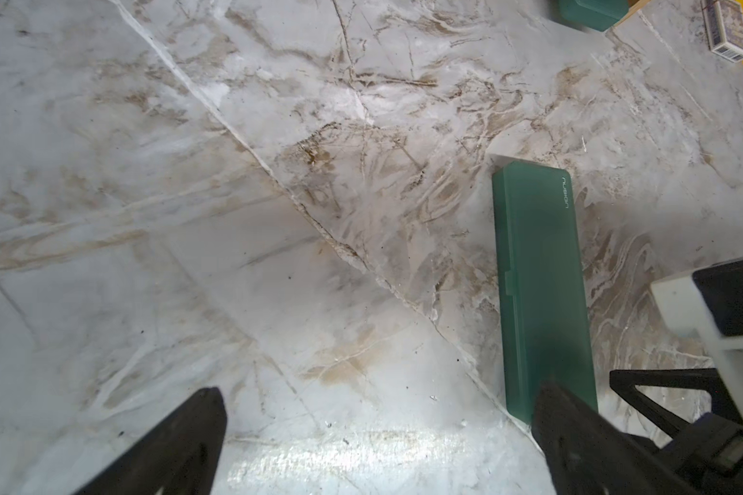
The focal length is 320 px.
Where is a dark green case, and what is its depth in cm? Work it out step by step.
Pixel: (541, 283)
Edge pixels: (499, 294), (583, 285)
Size in pixels = √((583 − 499)² + (294 − 285)²) = 84 px
True size ≈ 7.2 cm
Distance from the camera = focal length × true size / size in pixels = 320 × 7.2 / 84 = 27.4 cm
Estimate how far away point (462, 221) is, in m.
0.28
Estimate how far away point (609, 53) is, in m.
0.39
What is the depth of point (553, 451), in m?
0.09
